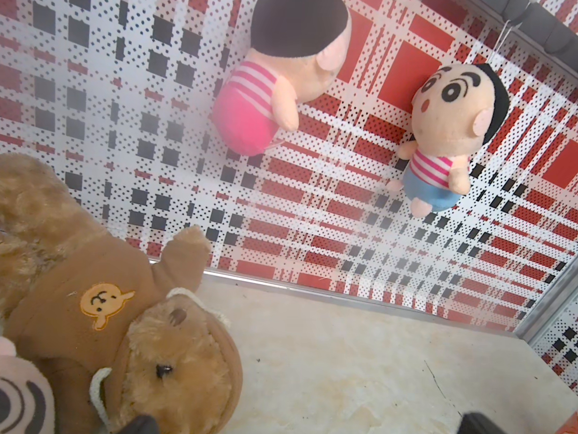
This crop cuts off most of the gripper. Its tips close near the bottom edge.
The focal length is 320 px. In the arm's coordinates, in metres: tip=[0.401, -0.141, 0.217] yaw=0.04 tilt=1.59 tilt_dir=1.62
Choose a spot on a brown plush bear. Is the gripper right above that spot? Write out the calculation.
Brown plush bear: pixel (124, 323)
Going straight down, the gripper lands: below the picture
Gap right in the picture ≈ -0.111 m
Gap up in the picture ≈ 0.147 m
Picture right, in the arm's axes = (cos(yaw), sin(yaw)) = (cos(0.04), sin(0.04)) = (0.999, 0.040)
Picture up, in the arm's axes = (-sin(yaw), cos(yaw)) = (-0.040, 0.999)
Move = gap right * picture right + gap up * picture up = -0.111 * (0.999, 0.040) + 0.147 * (-0.040, 0.999) = (-0.117, 0.142) m
Goal = tip + move = (0.401, -0.141) + (-0.117, 0.142) = (0.284, 0.001) m
Distance to move = sqrt((-0.117)^2 + 0.142^2) = 0.184 m
Lined up (within 0.02 m)? 0.184 >= 0.02, so no
